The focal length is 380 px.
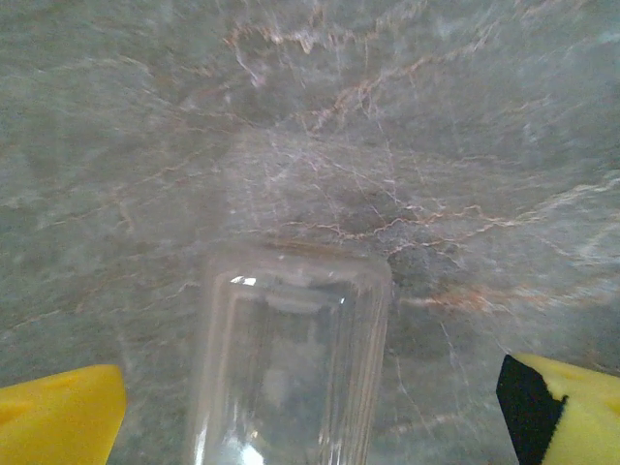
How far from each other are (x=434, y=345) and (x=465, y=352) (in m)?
0.012

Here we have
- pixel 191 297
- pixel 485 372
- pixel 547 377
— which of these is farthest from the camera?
pixel 191 297

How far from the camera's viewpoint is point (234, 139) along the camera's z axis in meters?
0.164

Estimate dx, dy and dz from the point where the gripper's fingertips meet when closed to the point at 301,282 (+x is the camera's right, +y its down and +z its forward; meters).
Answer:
(-0.003, -0.014, 0.067)

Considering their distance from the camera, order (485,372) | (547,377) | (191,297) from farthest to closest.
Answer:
(191,297) > (485,372) > (547,377)

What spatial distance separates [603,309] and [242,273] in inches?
5.58

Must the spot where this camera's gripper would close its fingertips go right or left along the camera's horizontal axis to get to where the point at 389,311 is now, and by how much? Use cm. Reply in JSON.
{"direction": "right", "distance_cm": 3.3}

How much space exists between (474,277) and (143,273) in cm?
14.3

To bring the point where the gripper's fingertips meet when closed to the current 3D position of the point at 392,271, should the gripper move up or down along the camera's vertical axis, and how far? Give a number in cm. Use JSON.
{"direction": "up", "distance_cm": 1.9}

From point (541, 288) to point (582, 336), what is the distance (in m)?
0.024

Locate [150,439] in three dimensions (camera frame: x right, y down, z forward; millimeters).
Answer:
(-73, 97, 177)

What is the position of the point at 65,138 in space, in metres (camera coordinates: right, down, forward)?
(-0.114, -0.045, 0.179)

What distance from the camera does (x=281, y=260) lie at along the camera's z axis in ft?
0.533

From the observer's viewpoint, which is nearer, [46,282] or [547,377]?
[547,377]

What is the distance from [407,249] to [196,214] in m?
0.092

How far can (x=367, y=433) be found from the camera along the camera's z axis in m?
0.159

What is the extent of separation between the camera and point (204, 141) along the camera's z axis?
16.7 cm

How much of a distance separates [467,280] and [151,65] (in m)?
0.164

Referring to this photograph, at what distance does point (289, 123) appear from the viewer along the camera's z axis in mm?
160

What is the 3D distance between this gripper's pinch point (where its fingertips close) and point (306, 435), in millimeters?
83

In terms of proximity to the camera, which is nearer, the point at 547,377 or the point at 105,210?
the point at 547,377

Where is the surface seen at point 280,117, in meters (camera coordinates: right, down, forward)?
(-0.010, -0.049, 0.160)

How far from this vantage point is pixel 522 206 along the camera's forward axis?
145 millimetres

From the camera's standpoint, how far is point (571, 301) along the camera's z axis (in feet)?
0.472

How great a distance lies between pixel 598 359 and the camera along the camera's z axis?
0.469ft

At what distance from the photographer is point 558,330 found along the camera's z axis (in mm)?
145

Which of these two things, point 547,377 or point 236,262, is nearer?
point 547,377
